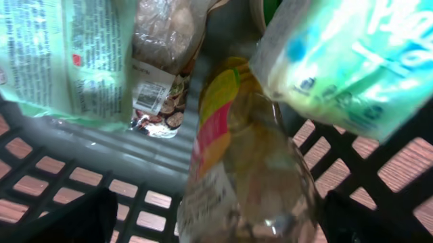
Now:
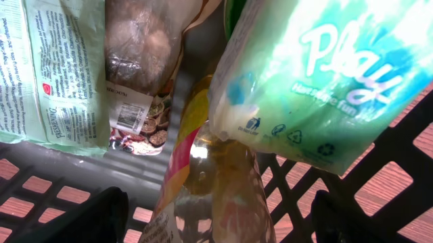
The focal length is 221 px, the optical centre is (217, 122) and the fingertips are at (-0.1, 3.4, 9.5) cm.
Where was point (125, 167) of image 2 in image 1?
[137, 150]
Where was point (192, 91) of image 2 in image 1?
[212, 72]
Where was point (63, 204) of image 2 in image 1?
[76, 184]
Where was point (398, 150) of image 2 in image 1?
[428, 126]
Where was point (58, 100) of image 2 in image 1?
[87, 71]
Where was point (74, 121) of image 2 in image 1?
[100, 95]
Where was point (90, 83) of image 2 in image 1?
[121, 55]
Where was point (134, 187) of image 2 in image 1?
[145, 171]
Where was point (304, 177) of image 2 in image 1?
[323, 158]
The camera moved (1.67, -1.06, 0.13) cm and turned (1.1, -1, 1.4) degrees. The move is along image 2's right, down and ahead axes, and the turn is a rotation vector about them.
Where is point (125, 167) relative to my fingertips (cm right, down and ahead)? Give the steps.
Same point in image 1: (137, 150)
Lens distortion: small
With the camera's turn undone = (137, 150) rotated by (-1.1, 1, -1.4) degrees = (142, 156)
Disparity in x = 142 - 125 = 17 px
Pixels from centre = 142 - 217 = -75 px
Depth = (focal length * move right - pixels from centre * move ahead) / disparity = (221 * 1.67 - (-75) * 0.13) / 17 = (369.07 - (-9.75)) / 17 = 378.82 / 17 = 22.3 cm
Right of the camera = (x - centre x) * depth / focal length = (125 - 217) * 22.3 / 221 = -9.3 cm
Down from the camera = (y - centre y) * depth / focal length = (167 - 122) * 22.3 / 221 = 4.5 cm
From the fingertips = (right, down, depth) - fingertips = (-9.3, 4.5, 22.3) - (-0.1, 3.4, 9.5) = (-9.2, 1.1, 12.8) cm
Between the fingers? no
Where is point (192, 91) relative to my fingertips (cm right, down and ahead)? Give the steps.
Same point in image 1: (212, 72)
Lens distortion: small
With the camera's turn undone = (212, 72) rotated by (-1.1, 1, -1.4) degrees = (215, 77)
Disparity in x = 215 - 192 = 23 px
Pixels from centre = 215 - 217 = -2 px
Depth = (focal length * move right - pixels from centre * move ahead) / disparity = (221 * 1.67 - (-2) * 0.13) / 23 = (369.07 - (-0.26)) / 23 = 369.33 / 23 = 16.1 cm
Right of the camera = (x - centre x) * depth / focal length = (192 - 217) * 16.1 / 221 = -1.8 cm
Down from the camera = (y - centre y) * depth / focal length = (91 - 122) * 16.1 / 221 = -2.3 cm
From the fingertips = (right, down, depth) - fingertips = (-1.8, -2.3, 16.1) - (-0.1, 3.4, 9.5) = (-1.7, -5.7, 6.6) cm
Between the fingers? no
